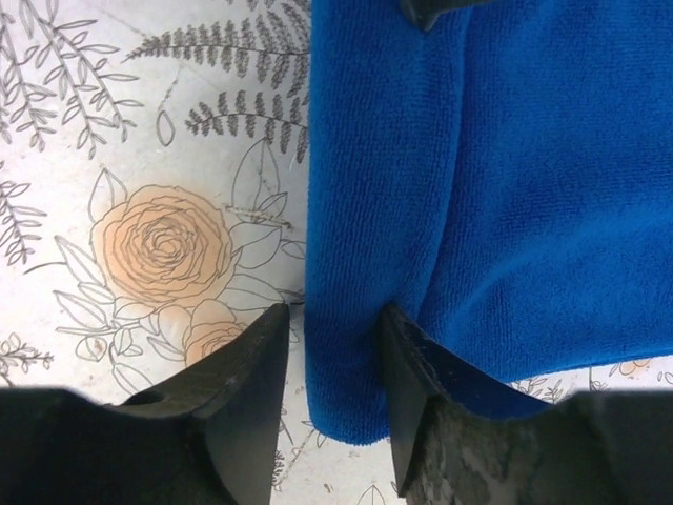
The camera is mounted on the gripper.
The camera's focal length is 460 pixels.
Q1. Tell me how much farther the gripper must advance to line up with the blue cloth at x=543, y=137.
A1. 34 mm

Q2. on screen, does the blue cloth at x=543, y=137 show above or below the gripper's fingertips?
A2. above

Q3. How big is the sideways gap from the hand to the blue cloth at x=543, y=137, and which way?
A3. right: 64 mm

